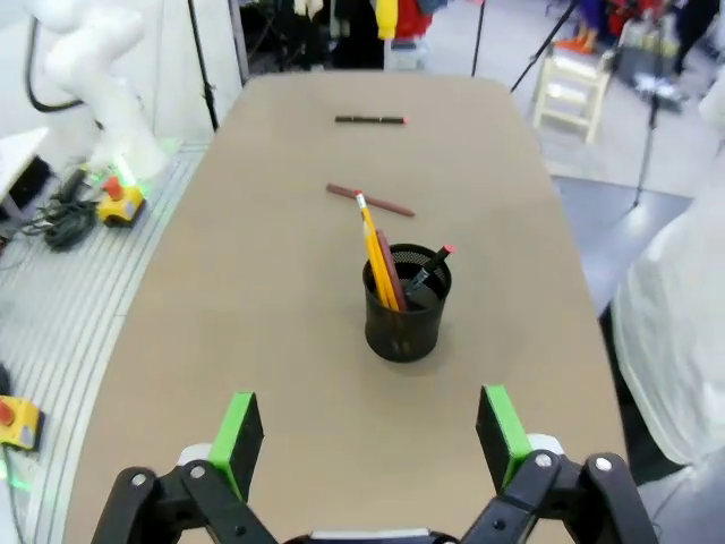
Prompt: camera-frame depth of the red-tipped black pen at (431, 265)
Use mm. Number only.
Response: 379

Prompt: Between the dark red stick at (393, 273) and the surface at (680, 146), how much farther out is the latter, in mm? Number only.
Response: 2113

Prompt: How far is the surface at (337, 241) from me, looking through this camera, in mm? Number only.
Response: 547

